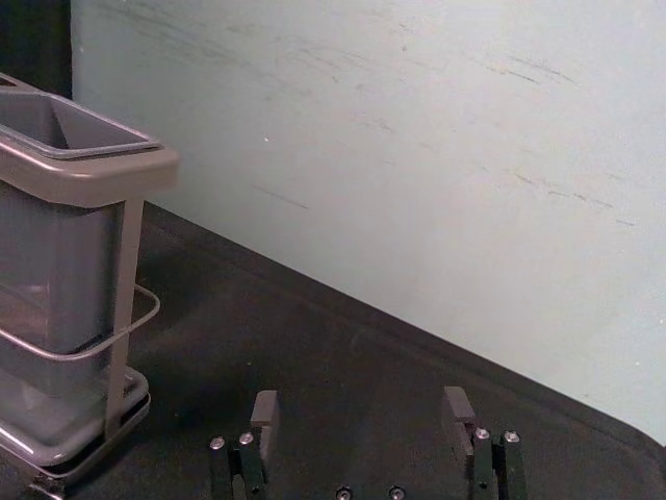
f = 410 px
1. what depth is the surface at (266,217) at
Its depth is about 75.9 cm.
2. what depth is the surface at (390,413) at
Its depth is about 30.4 cm.
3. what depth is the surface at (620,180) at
Its depth is about 56.2 cm.
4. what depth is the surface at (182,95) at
Its depth is about 72.6 cm.
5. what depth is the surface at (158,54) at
Its depth is about 71.4 cm.
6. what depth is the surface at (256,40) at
Its depth is about 65.3 cm.
